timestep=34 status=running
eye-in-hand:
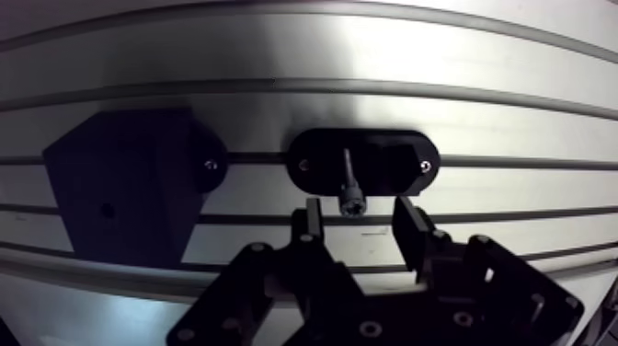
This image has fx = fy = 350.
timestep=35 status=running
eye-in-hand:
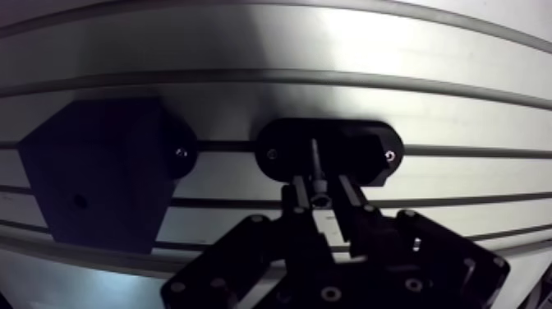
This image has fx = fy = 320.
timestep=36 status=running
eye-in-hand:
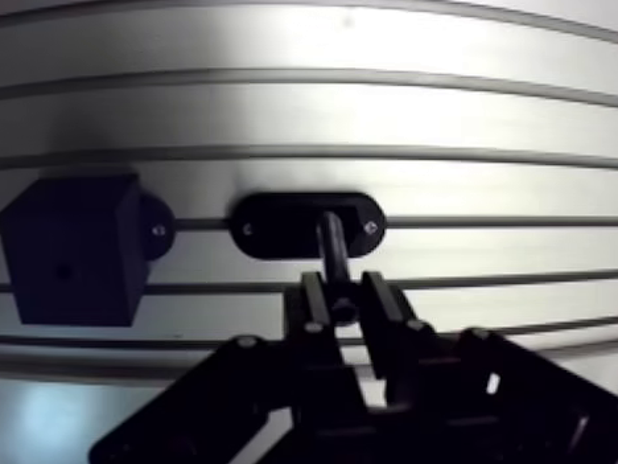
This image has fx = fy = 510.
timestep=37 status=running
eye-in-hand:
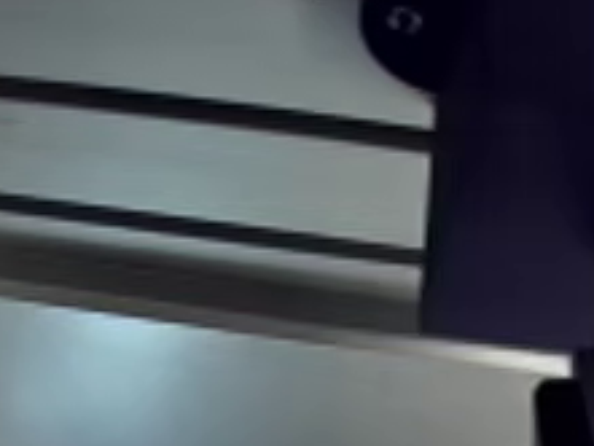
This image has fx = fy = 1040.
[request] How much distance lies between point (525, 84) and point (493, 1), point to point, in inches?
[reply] 0.8 inches
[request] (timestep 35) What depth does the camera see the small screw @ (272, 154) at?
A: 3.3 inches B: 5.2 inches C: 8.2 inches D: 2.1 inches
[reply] C
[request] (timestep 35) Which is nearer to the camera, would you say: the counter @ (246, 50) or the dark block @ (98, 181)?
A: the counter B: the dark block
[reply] B
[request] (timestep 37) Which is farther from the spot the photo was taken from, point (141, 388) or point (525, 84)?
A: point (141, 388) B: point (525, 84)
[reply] A
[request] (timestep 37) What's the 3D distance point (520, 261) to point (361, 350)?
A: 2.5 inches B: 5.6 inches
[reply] B
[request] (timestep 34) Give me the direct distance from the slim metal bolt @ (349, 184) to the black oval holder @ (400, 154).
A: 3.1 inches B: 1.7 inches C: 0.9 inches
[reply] B
